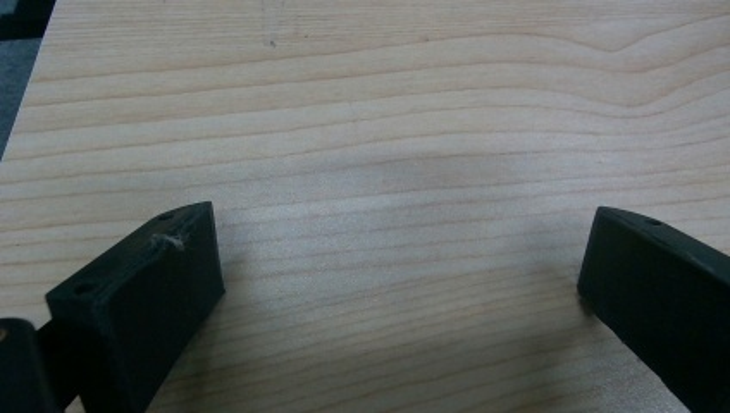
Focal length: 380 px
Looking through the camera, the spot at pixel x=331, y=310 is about 94 millimetres away.
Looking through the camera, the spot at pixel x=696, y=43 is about 133 millimetres away.
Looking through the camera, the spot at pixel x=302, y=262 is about 100 millimetres away.
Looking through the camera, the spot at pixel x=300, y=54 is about 131 millimetres away.
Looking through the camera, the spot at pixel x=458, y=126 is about 118 millimetres away.
